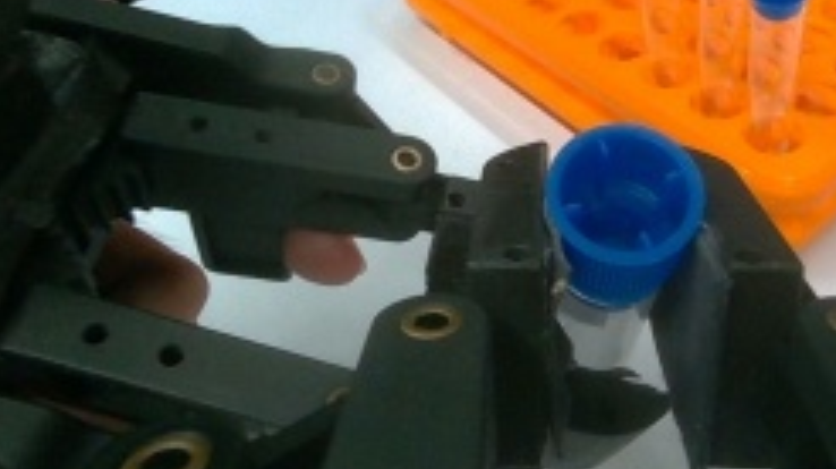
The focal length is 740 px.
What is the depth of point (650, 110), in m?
0.243
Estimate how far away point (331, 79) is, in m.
0.137
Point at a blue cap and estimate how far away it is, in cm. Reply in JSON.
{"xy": [627, 185], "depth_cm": 9.2}
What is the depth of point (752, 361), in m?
0.077
